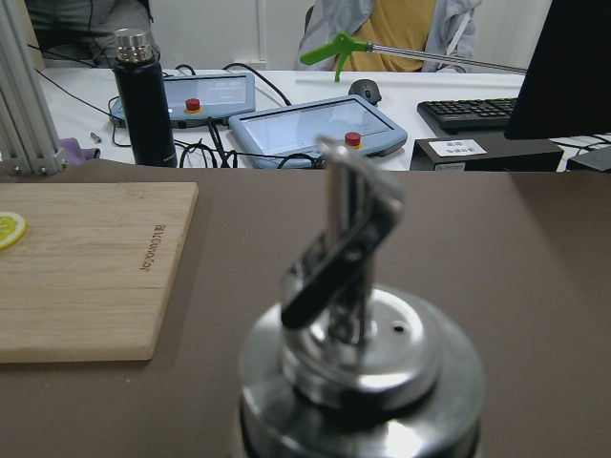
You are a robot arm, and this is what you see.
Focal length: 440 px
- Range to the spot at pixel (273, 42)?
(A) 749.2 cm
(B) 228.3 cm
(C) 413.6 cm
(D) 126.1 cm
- (B) 228.3 cm
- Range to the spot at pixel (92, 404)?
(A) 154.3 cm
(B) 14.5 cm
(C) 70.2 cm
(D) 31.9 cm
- (D) 31.9 cm
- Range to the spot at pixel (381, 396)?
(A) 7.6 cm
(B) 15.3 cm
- (B) 15.3 cm
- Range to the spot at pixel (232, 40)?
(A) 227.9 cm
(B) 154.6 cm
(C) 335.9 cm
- (A) 227.9 cm
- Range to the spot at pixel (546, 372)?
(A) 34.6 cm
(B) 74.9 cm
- (A) 34.6 cm
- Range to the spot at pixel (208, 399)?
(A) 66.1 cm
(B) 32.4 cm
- (B) 32.4 cm
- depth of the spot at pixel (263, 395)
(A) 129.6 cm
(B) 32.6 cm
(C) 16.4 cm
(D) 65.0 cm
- (C) 16.4 cm
